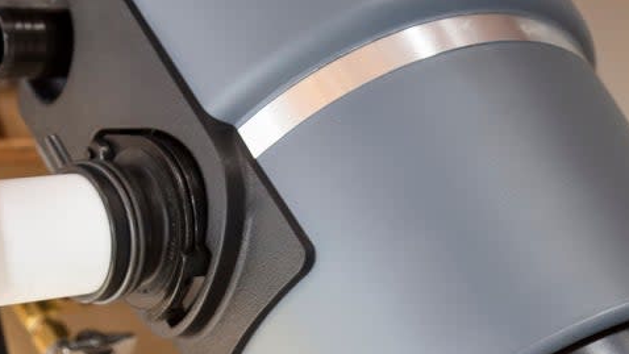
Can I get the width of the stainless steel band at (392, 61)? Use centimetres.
1.3 centimetres

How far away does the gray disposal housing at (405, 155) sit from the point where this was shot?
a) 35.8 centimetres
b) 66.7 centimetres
b)

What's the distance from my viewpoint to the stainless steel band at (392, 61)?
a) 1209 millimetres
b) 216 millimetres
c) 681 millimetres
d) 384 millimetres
c)

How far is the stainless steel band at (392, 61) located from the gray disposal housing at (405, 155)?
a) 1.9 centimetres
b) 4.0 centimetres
b)

